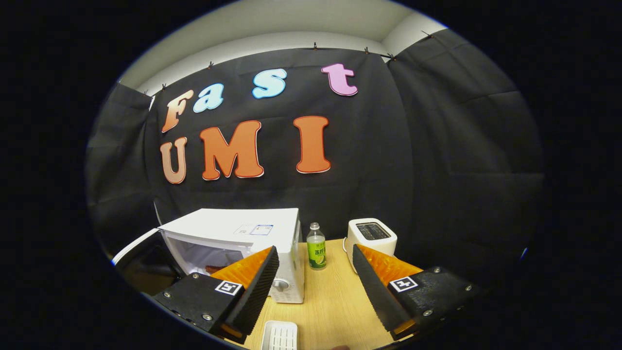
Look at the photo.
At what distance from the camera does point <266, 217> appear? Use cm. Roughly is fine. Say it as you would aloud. forty-one centimetres
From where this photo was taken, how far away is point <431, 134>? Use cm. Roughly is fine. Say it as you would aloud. fifty-eight centimetres
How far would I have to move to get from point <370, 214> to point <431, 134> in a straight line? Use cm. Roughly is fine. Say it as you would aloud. fifty-six centimetres
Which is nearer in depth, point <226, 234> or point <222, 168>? point <226, 234>
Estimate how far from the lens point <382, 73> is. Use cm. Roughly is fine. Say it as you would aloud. sixty-nine centimetres
